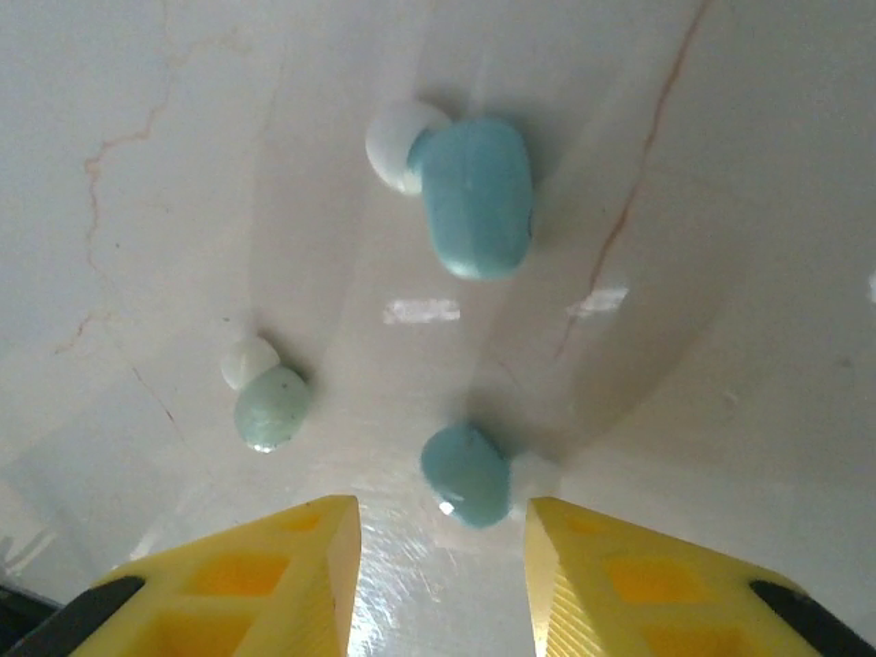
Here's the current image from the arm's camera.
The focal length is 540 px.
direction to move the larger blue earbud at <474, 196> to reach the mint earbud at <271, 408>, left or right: left
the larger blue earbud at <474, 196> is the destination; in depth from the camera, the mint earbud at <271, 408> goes closer
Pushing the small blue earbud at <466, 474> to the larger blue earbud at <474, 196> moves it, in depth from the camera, closer
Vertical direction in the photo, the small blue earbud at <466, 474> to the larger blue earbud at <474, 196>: up.
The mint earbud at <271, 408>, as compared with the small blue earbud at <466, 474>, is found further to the left in the image.
